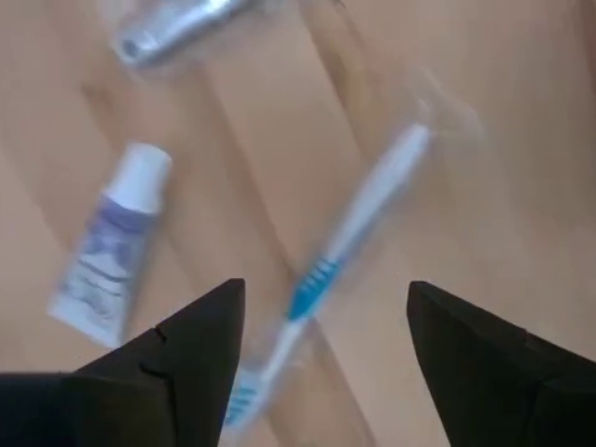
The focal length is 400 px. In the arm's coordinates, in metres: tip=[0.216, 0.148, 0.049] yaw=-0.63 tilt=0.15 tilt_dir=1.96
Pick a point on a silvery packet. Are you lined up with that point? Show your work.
Silvery packet: pixel (181, 25)
Spot straight below the gripper: (339, 236)
Error right in the image ≈ -0.058 m
Error up in the image ≈ 0.076 m
Image right, in the arm's axes = (cos(yaw), sin(yaw)) = (cos(-0.63), sin(-0.63)) = (0.808, -0.589)
Image up, in the arm's axes = (-sin(yaw), cos(yaw)) = (0.589, 0.808)
Move = error right × image right + error up × image up = -0.058 × (0.808, -0.589) + 0.076 × (0.589, 0.808) = (-0.002, 0.096) m
Target = tip + move = (0.216, 0.148) + (-0.002, 0.096) = (0.214, 0.244) m
Length of the move = √((-0.002)² + 0.096²) = 0.096 m
Lined up (within 0.02 m)? 0.096 ≥ 0.02, so no
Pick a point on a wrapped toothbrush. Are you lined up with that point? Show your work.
Wrapped toothbrush: pixel (355, 230)
Spot straight below the gripper: (339, 236)
Error right in the image ≈ 0.006 m
Error up in the image ≈ 0.002 m
Image right, in the arm's axes = (cos(yaw), sin(yaw)) = (cos(-0.63), sin(-0.63)) = (0.808, -0.589)
Image up, in the arm's axes = (-sin(yaw), cos(yaw)) = (0.589, 0.808)
Move = error right × image right + error up × image up = 0.006 × (0.808, -0.589) + 0.002 × (0.589, 0.808) = (0.006, -0.002) m
Target = tip + move = (0.216, 0.148) + (0.006, -0.002) = (0.222, 0.146) m
Length of the move = √(0.006² + (-0.002)²) = 0.006 m
Lined up (within 0.02 m)? 0.006 < 0.02, so yes
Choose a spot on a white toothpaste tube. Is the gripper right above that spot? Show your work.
White toothpaste tube: pixel (114, 253)
Spot straight below the gripper: (339, 236)
Error right in the image ≈ -0.088 m
Error up in the image ≈ -0.007 m
Image right, in the arm's axes = (cos(yaw), sin(yaw)) = (cos(-0.63), sin(-0.63)) = (0.808, -0.589)
Image up, in the arm's axes = (-sin(yaw), cos(yaw)) = (0.589, 0.808)
Move = error right × image right + error up × image up = -0.088 × (0.808, -0.589) + (-0.007) × (0.589, 0.808) = (-0.075, 0.046) m
Target = tip + move = (0.216, 0.148) + (-0.075, 0.046) = (0.141, 0.194) m
Length of the move = √((-0.075)² + 0.046²) = 0.088 m
Lined up (within 0.02 m)? 0.088 ≥ 0.02, so no
